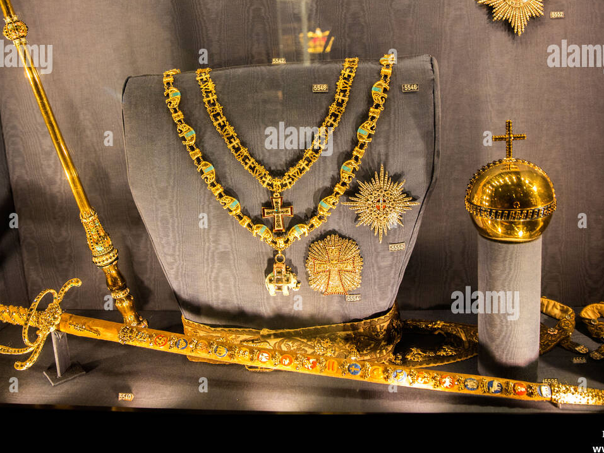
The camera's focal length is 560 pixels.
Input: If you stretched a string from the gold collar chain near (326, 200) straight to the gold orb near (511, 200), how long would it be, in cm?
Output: 28.2
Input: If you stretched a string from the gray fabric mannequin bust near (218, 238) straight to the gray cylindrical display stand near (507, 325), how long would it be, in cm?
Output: 48.8
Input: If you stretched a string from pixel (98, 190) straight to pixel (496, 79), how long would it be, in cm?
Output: 84.0
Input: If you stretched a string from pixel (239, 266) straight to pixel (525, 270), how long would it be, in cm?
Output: 46.5
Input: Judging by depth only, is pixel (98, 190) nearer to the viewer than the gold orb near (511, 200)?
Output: No.
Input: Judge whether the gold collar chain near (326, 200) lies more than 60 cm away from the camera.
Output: Yes.
